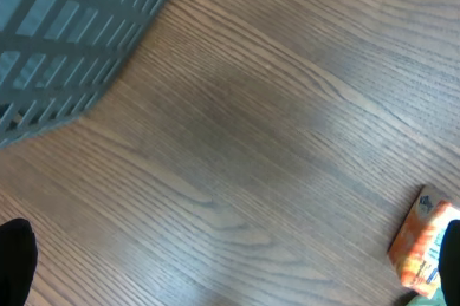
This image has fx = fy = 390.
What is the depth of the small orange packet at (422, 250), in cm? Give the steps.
True size ≈ 7.4 cm
Opposite edges: (403, 285), (450, 203)
Size in pixels = √((450 - 403)² + (285 - 203)²) = 95 px
Distance = focal length · true size / size in pixels = 390 · 7.4 / 95 = 30.4 cm
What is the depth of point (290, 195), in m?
0.36
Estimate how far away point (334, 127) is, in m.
0.35
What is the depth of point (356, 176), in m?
0.35
